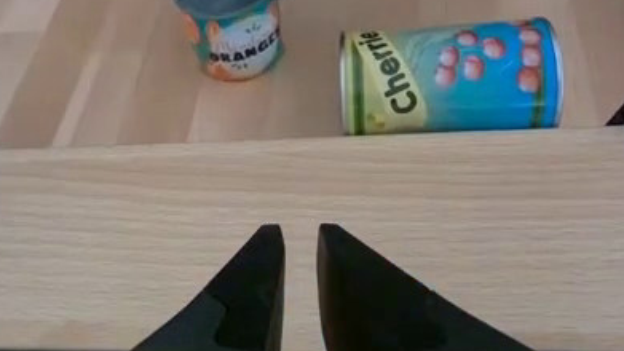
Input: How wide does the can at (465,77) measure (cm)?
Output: 5.0 cm
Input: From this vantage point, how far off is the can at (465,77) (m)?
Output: Its depth is about 0.238 m.
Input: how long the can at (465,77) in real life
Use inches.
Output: Somewhere around 3.9 in.
